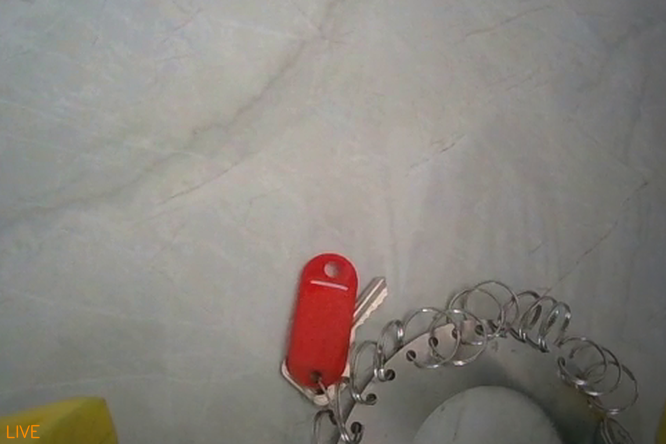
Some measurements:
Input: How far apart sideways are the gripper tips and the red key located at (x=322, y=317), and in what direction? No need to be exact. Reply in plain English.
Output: My estimate is 0.02 metres to the left.
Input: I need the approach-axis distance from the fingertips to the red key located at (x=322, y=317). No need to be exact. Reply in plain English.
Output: Approximately 0.09 metres.
